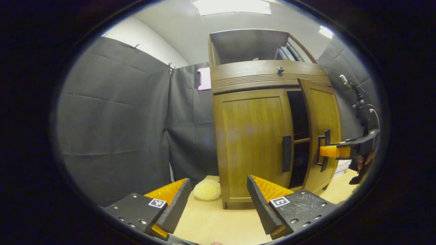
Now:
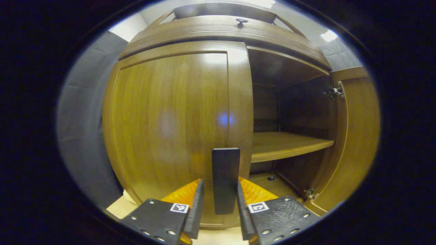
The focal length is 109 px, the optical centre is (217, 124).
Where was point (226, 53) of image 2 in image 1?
[279, 97]
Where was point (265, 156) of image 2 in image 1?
[299, 141]
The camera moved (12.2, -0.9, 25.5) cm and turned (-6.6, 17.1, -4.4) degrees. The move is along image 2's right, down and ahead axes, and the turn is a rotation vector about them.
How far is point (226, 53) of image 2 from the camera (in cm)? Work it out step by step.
In image 1: (279, 97)
Lens distortion: too large to triangulate
Depth by eye ≈ 14.0 cm
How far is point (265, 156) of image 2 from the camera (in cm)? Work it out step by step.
In image 1: (299, 141)
Lens distortion: too large to triangulate
Depth by eye ≈ 16.3 cm
